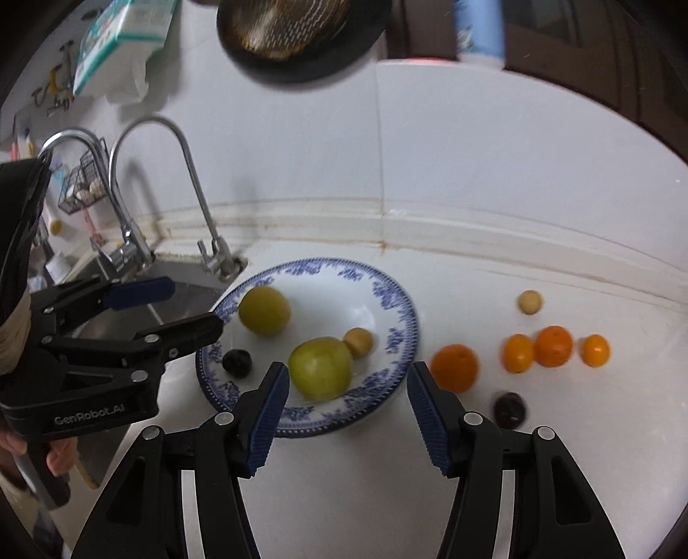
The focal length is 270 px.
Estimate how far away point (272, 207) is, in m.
0.382
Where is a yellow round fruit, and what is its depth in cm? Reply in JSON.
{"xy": [265, 311], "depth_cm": 22.5}
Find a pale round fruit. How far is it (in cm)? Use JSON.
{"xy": [530, 302], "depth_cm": 23.0}
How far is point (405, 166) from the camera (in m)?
0.290
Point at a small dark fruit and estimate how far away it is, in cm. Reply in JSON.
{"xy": [237, 362], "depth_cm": 20.9}
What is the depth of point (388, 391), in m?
0.187
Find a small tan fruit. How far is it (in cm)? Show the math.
Location: (359, 342)
Edges: (351, 328), (368, 354)
Size in pixels = sqrt((368 - 351)^2 + (354 - 328)^2) = 31 px
True size ≈ 2.5 cm
Distance = focal length * true size / size in pixels = 270 * 2.5 / 31 = 21.8 cm
